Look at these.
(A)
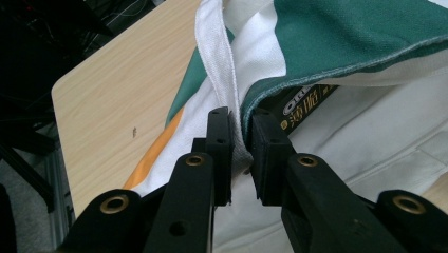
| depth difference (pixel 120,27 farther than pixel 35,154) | 37 centimeters |
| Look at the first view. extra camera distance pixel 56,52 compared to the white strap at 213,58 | 118 centimeters |
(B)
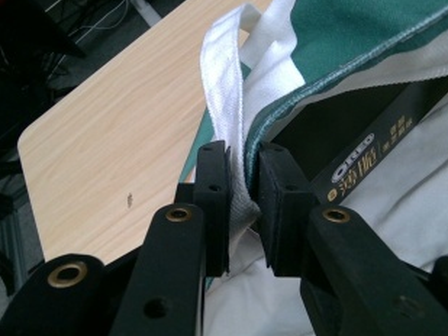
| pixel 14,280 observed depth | 111 centimeters |
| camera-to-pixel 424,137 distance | 24 centimeters |
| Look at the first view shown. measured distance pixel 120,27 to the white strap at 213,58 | 175 centimeters |
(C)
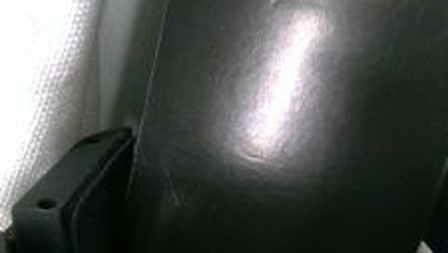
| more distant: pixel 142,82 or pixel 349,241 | pixel 142,82 |
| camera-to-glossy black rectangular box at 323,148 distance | 6 centimeters |
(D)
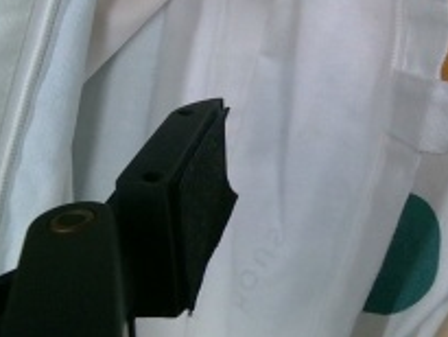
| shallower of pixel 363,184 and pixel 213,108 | pixel 213,108 |
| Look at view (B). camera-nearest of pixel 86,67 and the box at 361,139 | the box at 361,139 |
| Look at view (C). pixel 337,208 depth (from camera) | 6 centimeters |
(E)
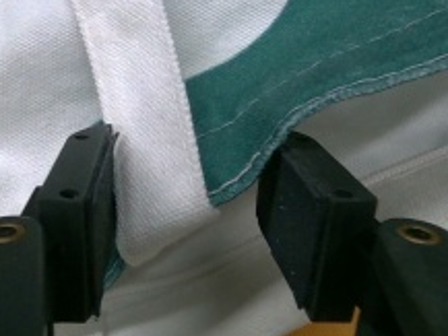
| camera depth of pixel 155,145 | 10 centimeters |
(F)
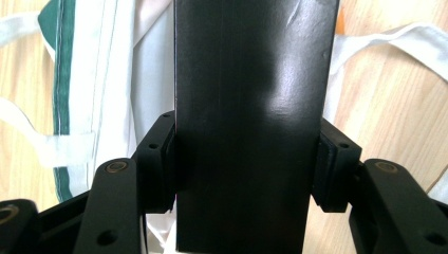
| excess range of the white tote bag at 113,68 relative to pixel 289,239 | 8 centimeters |
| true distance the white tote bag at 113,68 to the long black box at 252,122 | 14 centimeters |
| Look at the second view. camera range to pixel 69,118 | 41 centimeters |
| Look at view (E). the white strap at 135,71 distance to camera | 10 centimeters |
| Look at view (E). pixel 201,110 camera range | 11 centimeters |
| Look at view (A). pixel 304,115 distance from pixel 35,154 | 147 centimeters |
